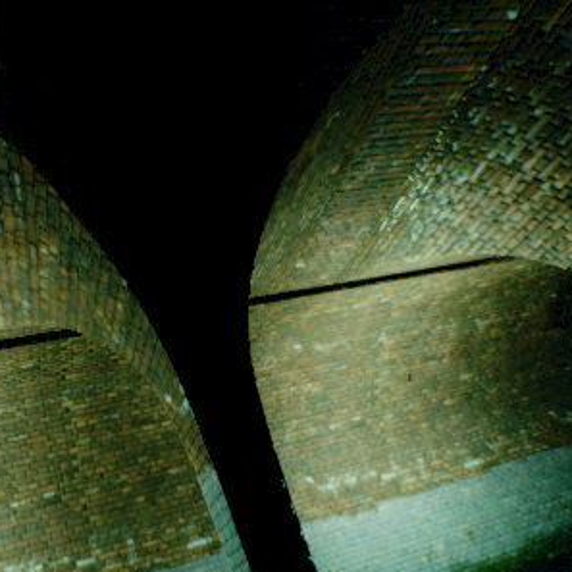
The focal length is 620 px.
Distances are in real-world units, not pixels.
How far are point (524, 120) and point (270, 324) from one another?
3646mm

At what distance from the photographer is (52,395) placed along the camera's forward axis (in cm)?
759

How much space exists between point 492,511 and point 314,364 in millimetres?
3943

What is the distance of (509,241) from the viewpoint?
7.52 m

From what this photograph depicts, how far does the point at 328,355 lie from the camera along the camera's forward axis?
31.8ft

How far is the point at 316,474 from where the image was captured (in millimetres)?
9564

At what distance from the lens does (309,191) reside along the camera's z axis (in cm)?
622

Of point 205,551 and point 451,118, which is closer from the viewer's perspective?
point 451,118

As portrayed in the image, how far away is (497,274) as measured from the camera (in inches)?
391

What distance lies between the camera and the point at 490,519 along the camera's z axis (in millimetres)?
10223

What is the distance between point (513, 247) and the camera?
7548 mm

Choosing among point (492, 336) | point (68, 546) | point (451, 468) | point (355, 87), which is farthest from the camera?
point (492, 336)

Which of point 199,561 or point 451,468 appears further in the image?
point 451,468

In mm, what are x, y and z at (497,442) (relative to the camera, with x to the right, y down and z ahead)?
(3619, 2789, 11094)

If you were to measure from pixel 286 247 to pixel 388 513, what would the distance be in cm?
509

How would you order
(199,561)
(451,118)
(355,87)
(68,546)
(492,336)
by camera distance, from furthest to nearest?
1. (492,336)
2. (199,561)
3. (68,546)
4. (451,118)
5. (355,87)

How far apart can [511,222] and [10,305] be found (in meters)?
5.32

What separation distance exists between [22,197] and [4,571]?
562 centimetres

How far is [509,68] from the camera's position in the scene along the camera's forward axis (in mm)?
6044

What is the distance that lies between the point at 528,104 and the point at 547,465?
23.6 ft

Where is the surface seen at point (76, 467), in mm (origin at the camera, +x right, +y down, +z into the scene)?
(-2931, 2517, 7993)

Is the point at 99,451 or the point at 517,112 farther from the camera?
the point at 99,451

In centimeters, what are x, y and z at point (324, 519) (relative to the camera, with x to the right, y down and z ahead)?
(59, 362, 924)
